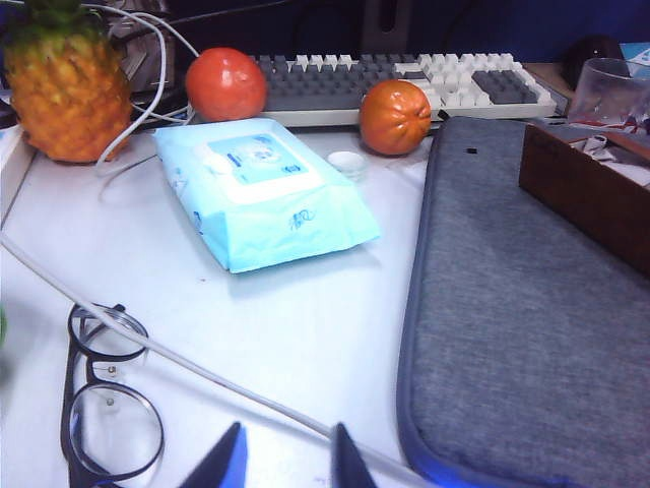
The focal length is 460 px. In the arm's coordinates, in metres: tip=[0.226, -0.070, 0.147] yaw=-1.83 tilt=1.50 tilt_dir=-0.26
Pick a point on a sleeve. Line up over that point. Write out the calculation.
Sleeve: at (528, 306)
Where the gripper would land: below the picture
Gap right in the picture ~ 0.127 m
Gap up in the picture ~ 0.161 m
Picture right, in the arm's axes = (cos(yaw), sin(yaw)) = (cos(-1.83), sin(-1.83)) = (-0.256, -0.967)
Picture up, in the arm's axes = (-sin(yaw), cos(yaw)) = (0.967, -0.256)
Move = gap right * picture right + gap up * picture up = 0.127 * (-0.256, -0.967) + 0.161 * (0.967, -0.256) = (0.123, -0.164) m
Target = tip + move = (0.226, -0.070) + (0.123, -0.164) = (0.349, -0.234) m
Distance to move = sqrt(0.123**2 + (-0.164)**2) = 0.205 m
Lined up before the move (within 0.02 m)? 0.205 >= 0.02, so no
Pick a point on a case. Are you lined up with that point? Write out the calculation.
Case: at (589, 194)
Where the gripper would land: below the picture
Gap right in the picture ~ 0.189 m
Gap up in the picture ~ 0.239 m
Picture right, in the arm's axes = (cos(yaw), sin(yaw)) = (cos(-1.83), sin(-1.83)) = (-0.256, -0.967)
Picture up, in the arm's axes = (-sin(yaw), cos(yaw)) = (0.967, -0.256)
Move = gap right * picture right + gap up * picture up = 0.189 * (-0.256, -0.967) + 0.239 * (0.967, -0.256) = (0.183, -0.244) m
Target = tip + move = (0.226, -0.070) + (0.183, -0.244) = (0.409, -0.314) m
Distance to move = sqrt(0.183**2 + (-0.244)**2) = 0.305 m
Lined up (within 0.02 m)? 0.305 >= 0.02, so no
